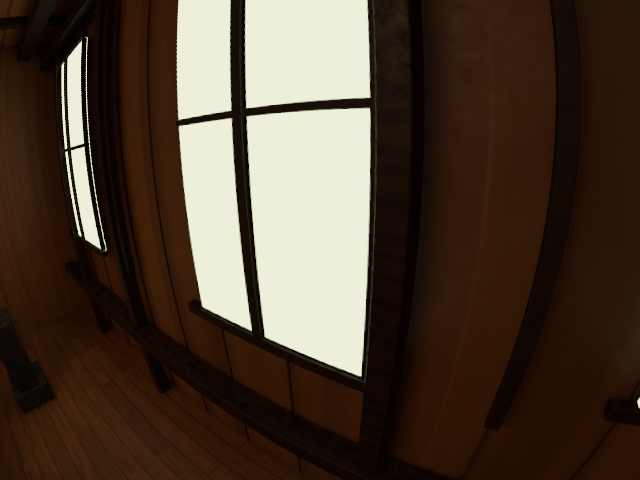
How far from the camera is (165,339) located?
6.267 feet

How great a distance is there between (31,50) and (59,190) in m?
1.652

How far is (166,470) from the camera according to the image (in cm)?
154.7

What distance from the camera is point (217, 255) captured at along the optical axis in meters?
1.237

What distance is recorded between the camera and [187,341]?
1.871 m

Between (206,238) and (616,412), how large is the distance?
4.973 ft

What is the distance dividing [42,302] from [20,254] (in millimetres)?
653

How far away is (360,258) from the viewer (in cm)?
87.3

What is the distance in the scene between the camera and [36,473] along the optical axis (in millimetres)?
1197

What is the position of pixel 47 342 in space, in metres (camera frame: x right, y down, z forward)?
(-3.039, 1.143, 2.599)

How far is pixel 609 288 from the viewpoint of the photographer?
1.912ft

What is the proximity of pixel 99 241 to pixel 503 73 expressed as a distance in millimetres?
2636

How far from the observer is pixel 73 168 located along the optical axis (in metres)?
2.200

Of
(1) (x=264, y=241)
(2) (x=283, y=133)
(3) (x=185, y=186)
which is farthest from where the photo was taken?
(3) (x=185, y=186)

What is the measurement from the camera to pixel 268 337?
3.966 ft

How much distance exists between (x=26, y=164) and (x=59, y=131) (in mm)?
922

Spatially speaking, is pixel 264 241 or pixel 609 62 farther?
pixel 264 241

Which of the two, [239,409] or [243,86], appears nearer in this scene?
[243,86]

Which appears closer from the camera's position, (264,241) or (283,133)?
(283,133)

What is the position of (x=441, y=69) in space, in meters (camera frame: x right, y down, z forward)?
(0.299, -0.420, 0.686)

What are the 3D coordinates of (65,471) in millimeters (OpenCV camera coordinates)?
(-1726, 1570, 1311)

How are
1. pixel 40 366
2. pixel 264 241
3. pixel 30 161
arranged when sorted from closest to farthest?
pixel 264 241
pixel 40 366
pixel 30 161

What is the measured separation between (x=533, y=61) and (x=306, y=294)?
0.920m
